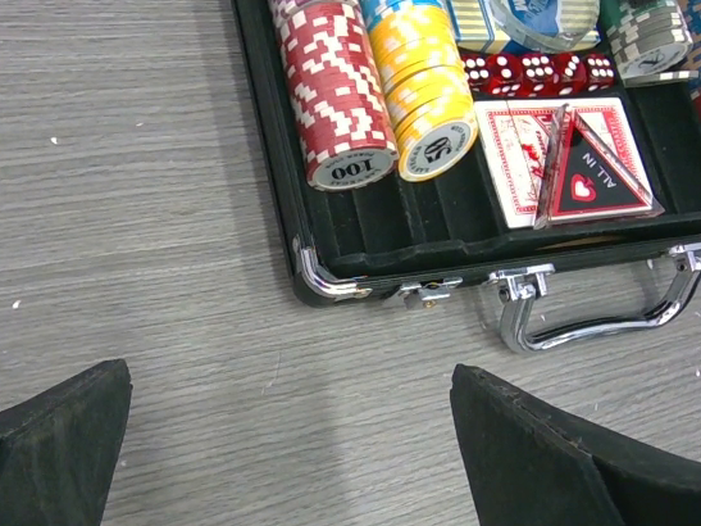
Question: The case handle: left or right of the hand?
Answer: Right

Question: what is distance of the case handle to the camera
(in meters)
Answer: 0.238 m

